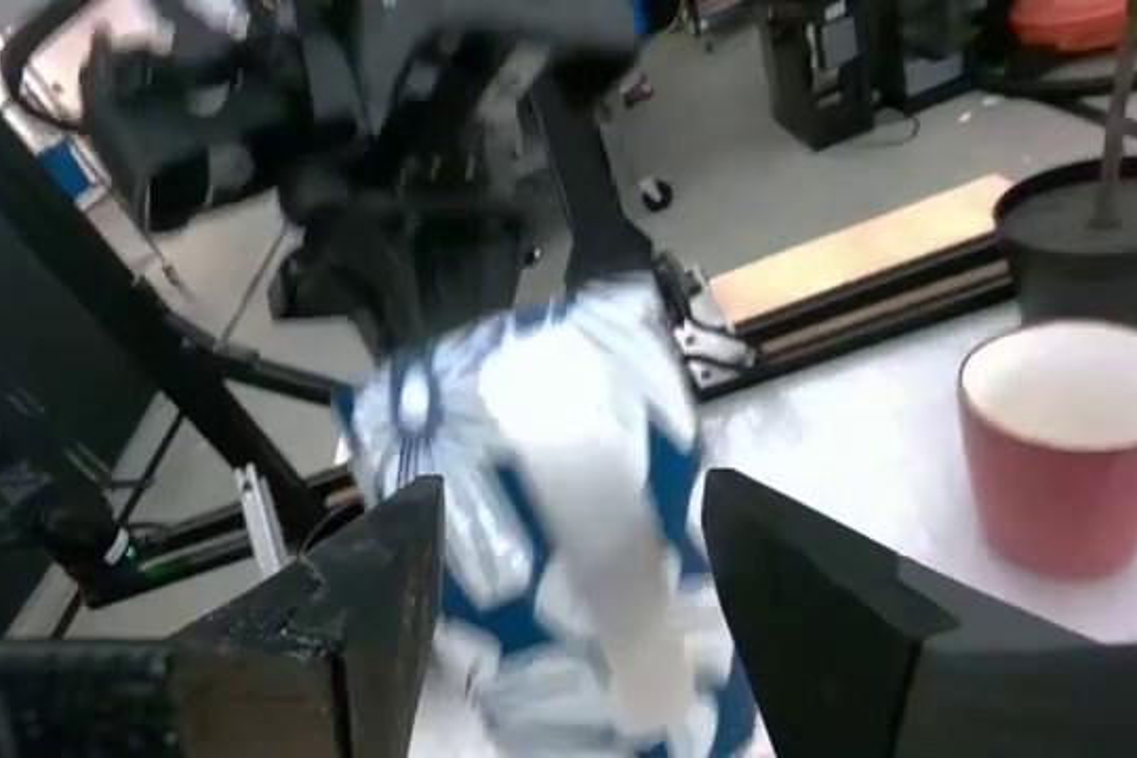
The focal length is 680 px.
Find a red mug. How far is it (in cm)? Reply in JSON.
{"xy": [1068, 382], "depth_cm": 33.6}
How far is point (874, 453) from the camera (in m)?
0.48
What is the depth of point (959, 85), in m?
2.35
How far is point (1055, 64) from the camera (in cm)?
220.6
